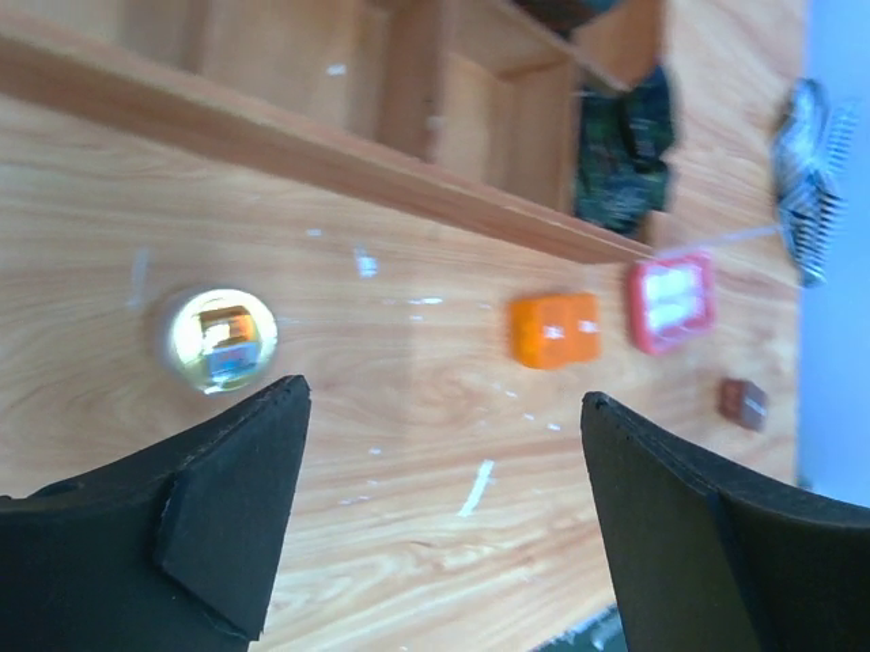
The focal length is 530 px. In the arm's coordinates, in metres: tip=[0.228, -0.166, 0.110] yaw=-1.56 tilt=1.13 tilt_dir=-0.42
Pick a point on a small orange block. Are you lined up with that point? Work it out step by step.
Small orange block: pixel (553, 329)
Where the gripper would land if lowered straight down: (291, 386)
Error right in the image ≈ 0.140 m
Error up in the image ≈ 0.033 m
Image right, in the arm's axes = (cos(yaw), sin(yaw)) = (cos(-1.56), sin(-1.56)) = (0.011, -1.000)
Image up, in the arm's axes = (-sin(yaw), cos(yaw)) = (1.000, 0.011)
Move = error right × image right + error up × image up = 0.140 × (0.011, -1.000) + 0.033 × (1.000, 0.011) = (0.035, -0.140) m
Goal = tip + move = (0.228, -0.166) + (0.035, -0.140) = (0.263, -0.306) m
Length of the move = √(0.035² + (-0.140)²) = 0.144 m
Lined up (within 0.02 m)? 0.144 ≥ 0.02, so no
